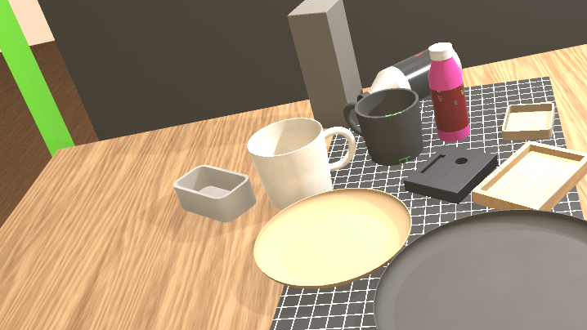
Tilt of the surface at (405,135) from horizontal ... 85 degrees
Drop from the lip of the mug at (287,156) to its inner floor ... 3 inches
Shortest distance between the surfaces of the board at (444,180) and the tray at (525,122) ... 2 inches
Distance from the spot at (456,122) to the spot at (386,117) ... 4 inches
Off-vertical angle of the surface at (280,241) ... 68 degrees
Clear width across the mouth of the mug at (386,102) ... 3 inches
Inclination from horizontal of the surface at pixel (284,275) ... 22 degrees
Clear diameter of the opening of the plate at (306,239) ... 7 inches
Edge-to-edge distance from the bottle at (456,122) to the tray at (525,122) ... 2 inches
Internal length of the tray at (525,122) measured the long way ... 3 inches
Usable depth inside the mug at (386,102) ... 3 inches
